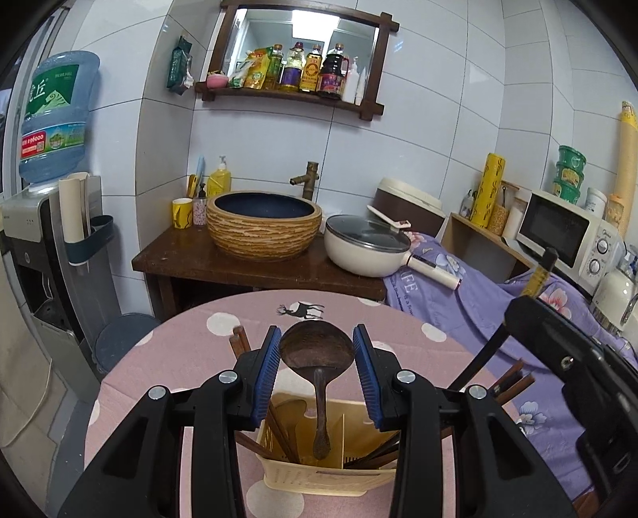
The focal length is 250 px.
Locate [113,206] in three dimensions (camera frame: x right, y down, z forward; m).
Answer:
(-0.662, -0.198, 0.565)

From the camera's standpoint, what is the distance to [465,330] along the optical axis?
2.124 ft

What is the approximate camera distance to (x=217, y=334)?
440 millimetres

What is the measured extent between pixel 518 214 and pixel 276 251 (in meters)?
1.00

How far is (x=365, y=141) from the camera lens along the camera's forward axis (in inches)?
37.18

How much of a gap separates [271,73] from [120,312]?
1119 mm

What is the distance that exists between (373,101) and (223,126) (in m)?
0.63

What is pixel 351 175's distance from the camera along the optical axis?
101.3 centimetres

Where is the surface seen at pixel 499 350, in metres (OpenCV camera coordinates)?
(0.547, 0.248, 0.559)

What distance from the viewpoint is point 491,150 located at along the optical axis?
971mm

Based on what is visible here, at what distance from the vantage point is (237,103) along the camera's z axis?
2.661ft

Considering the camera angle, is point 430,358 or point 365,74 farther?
point 365,74

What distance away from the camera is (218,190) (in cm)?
90.1

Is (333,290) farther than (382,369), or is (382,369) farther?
(333,290)

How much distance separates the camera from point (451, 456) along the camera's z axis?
0.855 ft

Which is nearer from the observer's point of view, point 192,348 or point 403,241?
point 192,348

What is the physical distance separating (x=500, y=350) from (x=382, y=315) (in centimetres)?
41.1

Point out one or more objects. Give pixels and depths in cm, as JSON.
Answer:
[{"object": "round worktop", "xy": [191, 330], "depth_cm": 42.9}, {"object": "dark wooden ladle", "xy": [316, 351], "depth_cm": 11.5}, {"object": "cream utensil caddy", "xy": [319, 474], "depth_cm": 14.8}]
